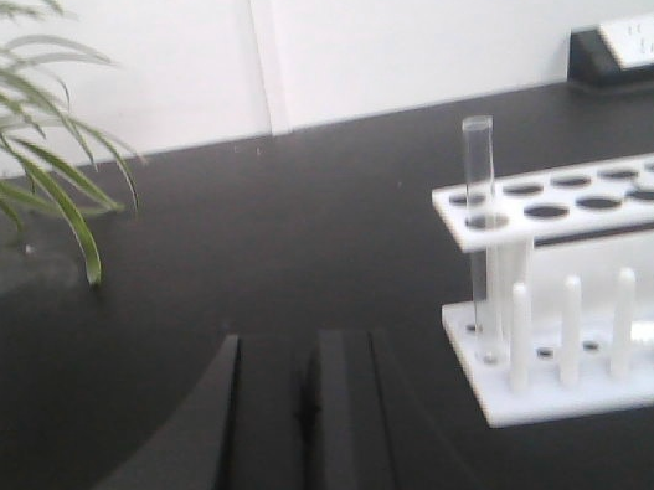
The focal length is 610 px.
(1) How far off is pixel (526, 179) from whoever took this picture, in centimetres?
Solution: 38.2 centimeters
(2) Need depth of pixel (325, 47) from the camera. Use centimetres.
Solution: 84.6 centimeters
(3) Can you see whether pixel (25, 302) or pixel (556, 201) is farther from the camera?
Solution: pixel (25, 302)
(4) Need depth of pixel (51, 243) from the camera. Use centimetres.
Solution: 62.5 centimeters
